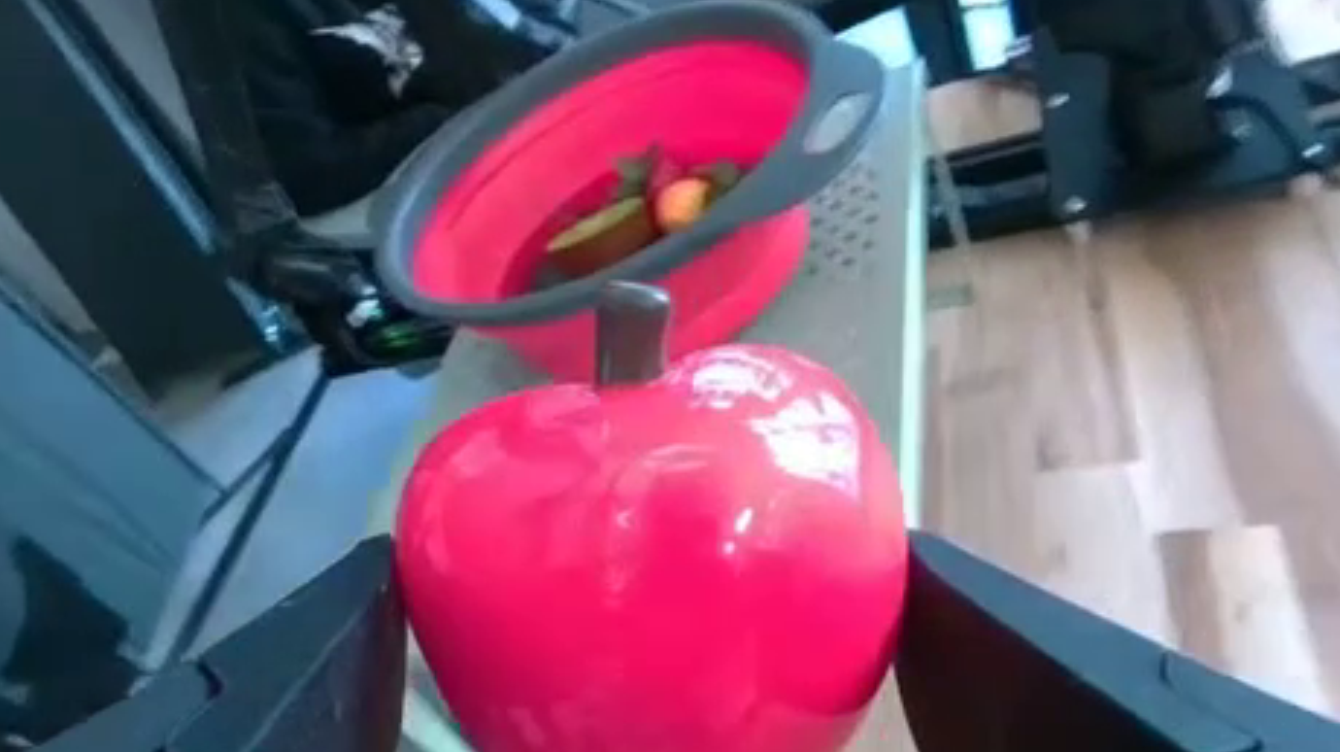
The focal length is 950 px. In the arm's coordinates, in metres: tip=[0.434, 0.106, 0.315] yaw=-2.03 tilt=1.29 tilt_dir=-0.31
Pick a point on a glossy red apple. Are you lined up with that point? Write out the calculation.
Glossy red apple: pixel (648, 598)
Where the gripper would land, going straight down: (663, 568)
Error right in the image ≈ 0.005 m
Error up in the image ≈ -0.019 m
Image right, in the arm's axes = (cos(yaw), sin(yaw)) = (cos(-2.03), sin(-2.03)) = (-0.443, -0.896)
Image up, in the arm's axes = (-sin(yaw), cos(yaw)) = (0.896, -0.443)
Move = error right × image right + error up × image up = 0.005 × (-0.443, -0.896) + (-0.019) × (0.896, -0.443) = (-0.019, 0.004) m
Target = tip + move = (0.434, 0.106) + (-0.019, 0.004) = (0.415, 0.110) m
Length of the move = √((-0.019)² + 0.004²) = 0.019 m
Lined up (within 0.02 m)? 0.019 < 0.02, so yes
